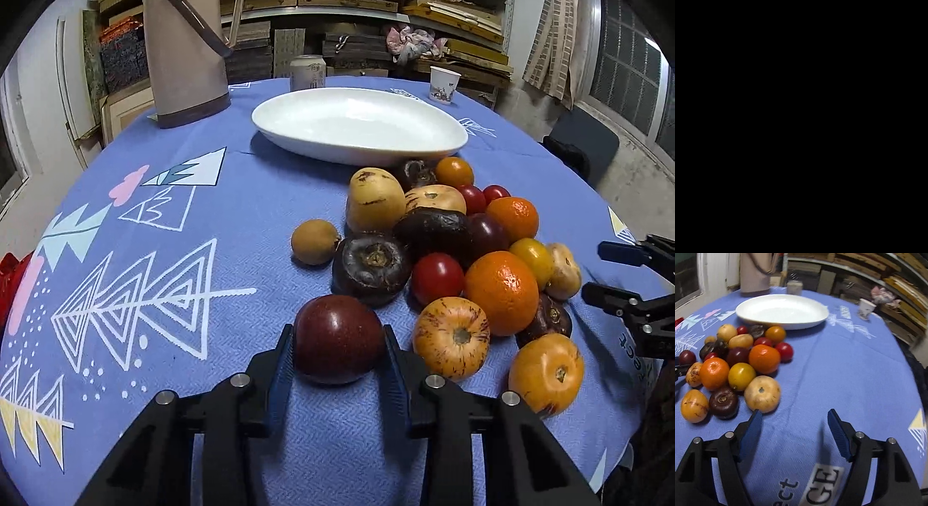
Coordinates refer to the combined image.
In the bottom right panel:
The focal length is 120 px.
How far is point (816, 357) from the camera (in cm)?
21.1
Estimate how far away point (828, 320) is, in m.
0.321
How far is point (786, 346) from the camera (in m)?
0.182
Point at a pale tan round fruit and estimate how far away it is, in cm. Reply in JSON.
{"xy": [762, 394], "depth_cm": 12.7}
